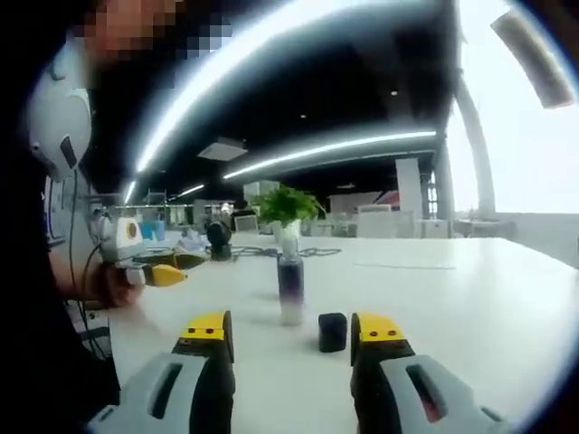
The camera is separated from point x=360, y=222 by 5 feet.
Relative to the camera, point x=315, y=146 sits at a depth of 13 feet.
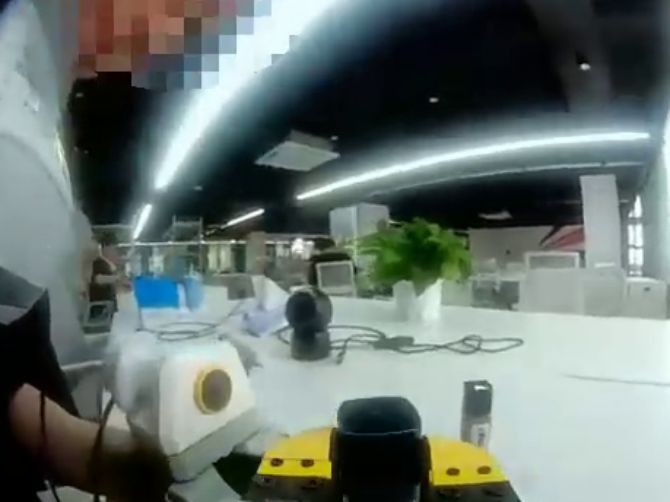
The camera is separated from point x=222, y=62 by 7 feet.
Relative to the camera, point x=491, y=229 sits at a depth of 15 feet.
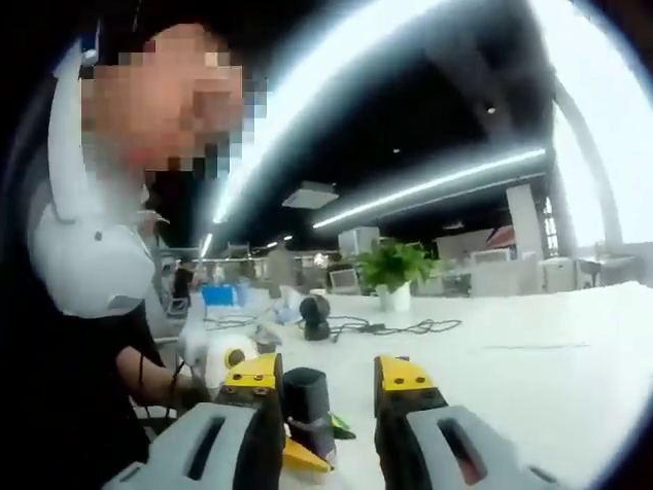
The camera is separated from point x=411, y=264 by 3 feet.
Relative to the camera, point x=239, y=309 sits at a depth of 4 feet.
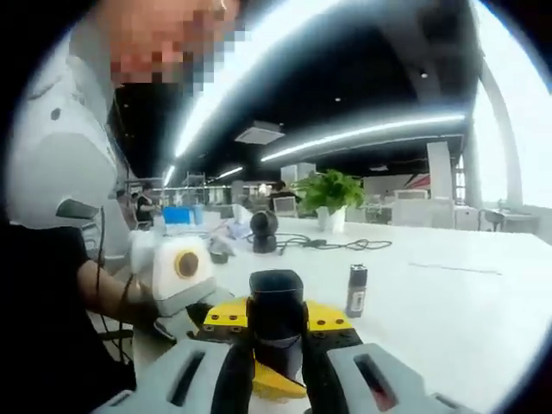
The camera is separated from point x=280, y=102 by 9 feet.
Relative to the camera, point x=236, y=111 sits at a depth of 10 feet.
